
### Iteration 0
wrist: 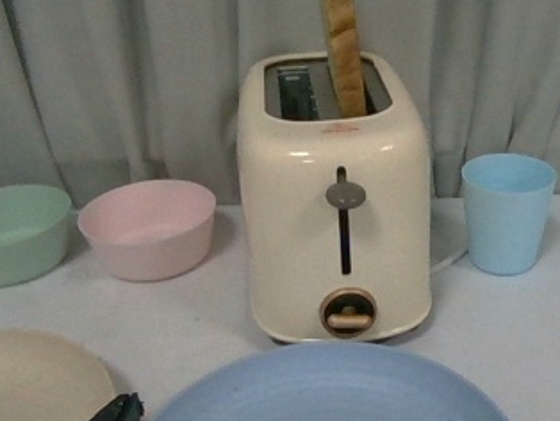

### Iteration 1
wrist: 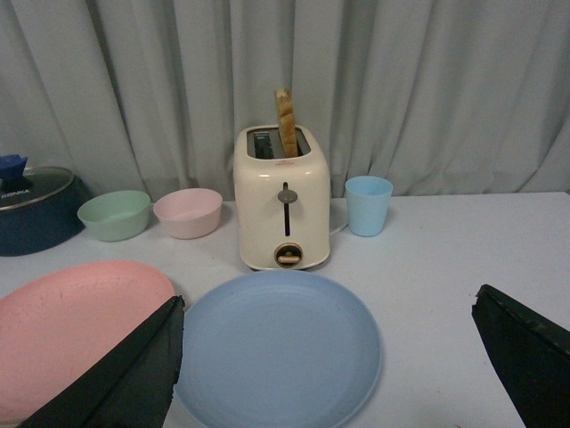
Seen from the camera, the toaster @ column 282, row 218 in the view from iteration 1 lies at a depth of 46.0 cm.
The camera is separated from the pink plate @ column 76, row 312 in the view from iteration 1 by 44.7 cm.
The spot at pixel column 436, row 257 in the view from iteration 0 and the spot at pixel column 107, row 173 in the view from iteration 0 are 32.0 cm apart.
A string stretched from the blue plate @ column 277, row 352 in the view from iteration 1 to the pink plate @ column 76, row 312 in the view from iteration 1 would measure 26.5 cm.
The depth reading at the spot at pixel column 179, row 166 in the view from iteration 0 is 67.8 cm.
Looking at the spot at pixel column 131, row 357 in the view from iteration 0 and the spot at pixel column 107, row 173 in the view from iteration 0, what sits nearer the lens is the spot at pixel column 131, row 357 in the view from iteration 0.
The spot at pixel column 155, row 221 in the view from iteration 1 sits 64.8 cm from the camera.
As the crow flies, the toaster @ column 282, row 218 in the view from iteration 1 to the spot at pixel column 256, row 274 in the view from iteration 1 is 8.3 cm.
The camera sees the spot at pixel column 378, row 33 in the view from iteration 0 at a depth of 59.2 cm.
